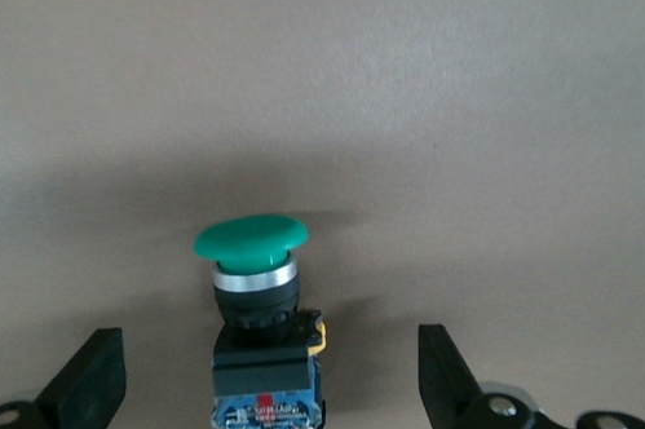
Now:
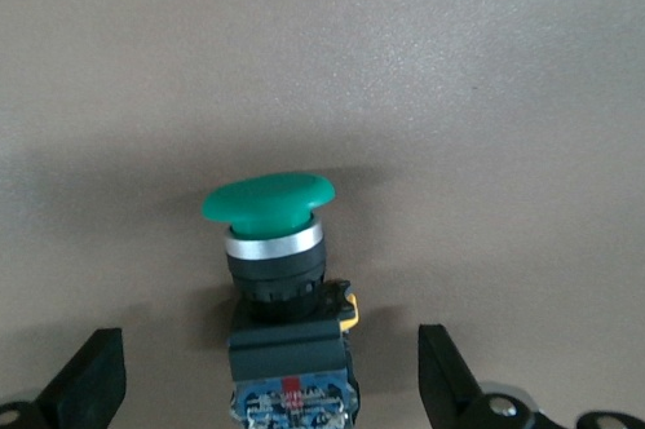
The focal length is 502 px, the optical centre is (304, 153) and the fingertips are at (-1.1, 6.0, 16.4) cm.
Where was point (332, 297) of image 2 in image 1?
[304, 325]
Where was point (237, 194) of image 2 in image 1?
[223, 235]
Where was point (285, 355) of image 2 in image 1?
[260, 375]
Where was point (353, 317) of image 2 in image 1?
[320, 343]
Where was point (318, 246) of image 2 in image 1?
[292, 281]
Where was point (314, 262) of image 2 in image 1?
[288, 295]
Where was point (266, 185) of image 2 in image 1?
[249, 227]
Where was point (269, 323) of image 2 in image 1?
[248, 347]
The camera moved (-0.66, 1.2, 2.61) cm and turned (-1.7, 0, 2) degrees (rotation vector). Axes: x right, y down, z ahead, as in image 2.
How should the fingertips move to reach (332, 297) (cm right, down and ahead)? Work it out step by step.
In image 1: (304, 325)
Lens distortion: small
Without the rotation = (304, 325) rotated by (1.7, 0, -2) degrees = (310, 308)
Parallax in x = 310 - 332 = -22 px
Pixels from centre = 310 - 304 = 6 px
Depth = (focal length * move right - pixels from centre * move ahead) / parallax = (502 * (-0.66) - 6 * 2.61) / (-22) = (-331.32 - 15.66) / (-22) = -346.98 / (-22) = 15.8 cm
Right of the camera = (x - centre x) * depth / focal length = (332 - 304) * 15.8 / 502 = 0.9 cm
Down from the camera = (y - centre y) * depth / focal length = (297 - 153) * 15.8 / 502 = 4.5 cm
From the fingertips = (right, down, depth) - fingertips = (0.9, 4.5, 15.8) - (-1.1, 6.0, 16.4) = (2.0, -1.5, -0.6) cm
Would closing now pinch that exact spot? maybe
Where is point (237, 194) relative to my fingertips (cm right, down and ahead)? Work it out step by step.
In image 1: (223, 235)
Lens distortion: small
Without the rotation = (223, 235) rotated by (1.7, 0, -2) degrees = (226, 223)
Parallax in y = 223 - 194 = 29 px
Pixels from centre = 223 - 153 = 70 px
Depth = (focal length * move down - pixels from centre * move ahead) / parallax = (502 * 1.2 - 70 * 2.61) / 29 = (602.4 - 182.7) / 29 = 419.7 / 29 = 14.5 cm
Right of the camera = (x - centre x) * depth / focal length = (237 - 304) * 14.5 / 502 = -1.9 cm
Down from the camera = (y - centre y) * depth / focal length = (194 - 153) * 14.5 / 502 = 1.2 cm
From the fingertips = (right, down, depth) - fingertips = (-1.9, 1.2, 14.5) - (-1.1, 6.0, 16.4) = (-0.8, -4.8, -1.9) cm
Would closing now pinch that exact spot? no
